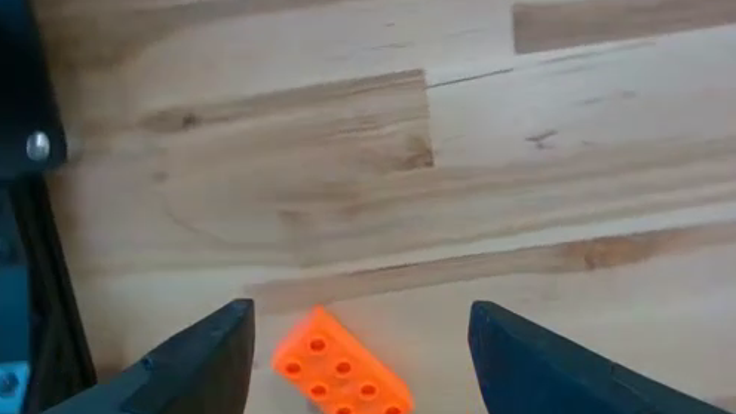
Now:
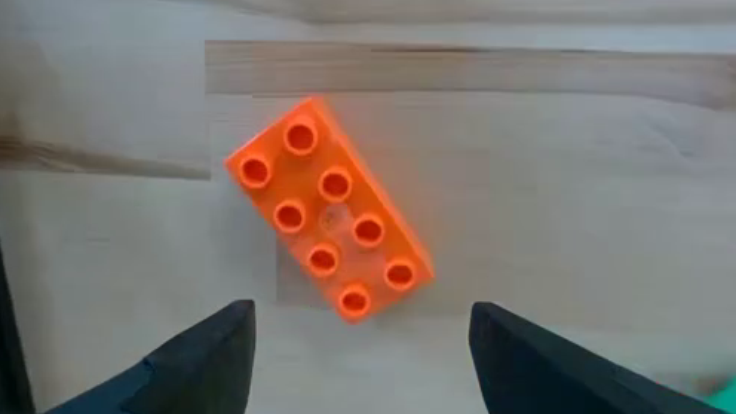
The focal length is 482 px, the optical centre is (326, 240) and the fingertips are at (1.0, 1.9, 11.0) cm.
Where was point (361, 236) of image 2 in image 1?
[364, 394]
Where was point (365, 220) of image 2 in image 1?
[365, 385]
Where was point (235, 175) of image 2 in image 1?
[281, 373]
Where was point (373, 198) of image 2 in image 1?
[367, 369]
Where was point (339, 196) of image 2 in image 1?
[345, 374]
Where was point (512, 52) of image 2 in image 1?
[434, 262]
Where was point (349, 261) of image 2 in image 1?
[360, 411]
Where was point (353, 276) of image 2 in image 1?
out of view
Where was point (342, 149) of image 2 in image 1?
[343, 344]
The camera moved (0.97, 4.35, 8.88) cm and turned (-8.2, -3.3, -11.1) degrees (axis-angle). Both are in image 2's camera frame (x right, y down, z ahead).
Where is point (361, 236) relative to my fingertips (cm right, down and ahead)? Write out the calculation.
Same point in image 1: (364, 394)
Lens distortion: small
With the camera's turn undone = (364, 394) rotated by (8.2, 3.3, 11.1) degrees = (367, 329)
Parallax in y = 329 - 236 = 93 px
Pixels from centre = 329 - 240 = 89 px
Depth = (focal length * move down - pixels from centre * move ahead) / parallax = (482 * 4.35 - 89 * 8.88) / 93 = (2096.7 - 790.32) / 93 = 1306.38 / 93 = 14.0 cm
Right of the camera = (x - centre x) * depth / focal length = (361 - 326) * 14.0 / 482 = 1.0 cm
Down from the camera = (y - centre y) * depth / focal length = (236 - 240) * 14.0 / 482 = -0.1 cm
Offset = (right, down, depth) - fingertips = (1.0, -0.1, 14.0) - (1.0, 1.9, 11.0) = (0.0, -2.0, 3.0) cm
If I closed now, would that point be between the fingertips? no
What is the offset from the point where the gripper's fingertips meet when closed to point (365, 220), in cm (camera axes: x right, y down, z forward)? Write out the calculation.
Same point in image 1: (365, 385)
Lens distortion: small
With the camera's turn undone = (365, 385) rotated by (8.2, 3.3, 11.1) degrees = (370, 321)
Parallax in y = 321 - 220 = 101 px
Pixels from centre = 321 - 240 = 81 px
Depth = (focal length * move down - pixels from centre * move ahead) / parallax = (482 * 4.35 - 81 * 8.88) / 101 = (2096.7 - 719.28) / 101 = 1377.42 / 101 = 13.6 cm
Right of the camera = (x - centre x) * depth / focal length = (365 - 326) * 13.6 / 482 = 1.1 cm
Down from the camera = (y - centre y) * depth / focal length = (220 - 240) * 13.6 / 482 = -0.6 cm
Offset = (right, down, depth) - fingertips = (1.1, -0.6, 13.6) - (1.0, 1.9, 11.0) = (0.1, -2.5, 2.6) cm
If I closed now, would that point be between the fingertips? no
